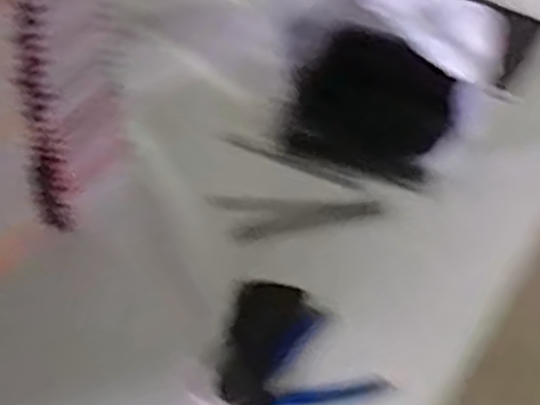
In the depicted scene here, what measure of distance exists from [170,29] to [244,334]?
0.416 m

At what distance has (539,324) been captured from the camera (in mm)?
1578

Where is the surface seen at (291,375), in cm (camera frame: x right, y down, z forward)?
(1.6, 13.4, 63.5)

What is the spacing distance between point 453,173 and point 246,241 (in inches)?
8.63

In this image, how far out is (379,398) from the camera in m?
0.629

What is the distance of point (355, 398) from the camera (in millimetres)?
628

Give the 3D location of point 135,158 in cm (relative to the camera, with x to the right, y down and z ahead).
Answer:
(-12.4, -4.1, 73.6)

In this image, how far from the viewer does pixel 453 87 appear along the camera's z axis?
801mm

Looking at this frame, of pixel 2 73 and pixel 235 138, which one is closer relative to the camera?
pixel 2 73

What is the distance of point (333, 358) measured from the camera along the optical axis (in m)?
0.647

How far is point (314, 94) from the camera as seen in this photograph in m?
0.816

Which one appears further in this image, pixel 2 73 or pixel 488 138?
pixel 488 138

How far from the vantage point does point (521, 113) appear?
0.806 meters

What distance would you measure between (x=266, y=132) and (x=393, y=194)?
139 mm

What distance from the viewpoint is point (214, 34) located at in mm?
940

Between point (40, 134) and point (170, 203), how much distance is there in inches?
5.75

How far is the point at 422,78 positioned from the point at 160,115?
26.1 cm

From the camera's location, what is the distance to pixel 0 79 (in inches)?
21.77

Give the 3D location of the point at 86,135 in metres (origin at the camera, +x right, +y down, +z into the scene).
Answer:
(-0.153, -0.056, 0.666)

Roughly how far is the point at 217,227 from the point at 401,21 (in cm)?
25.4
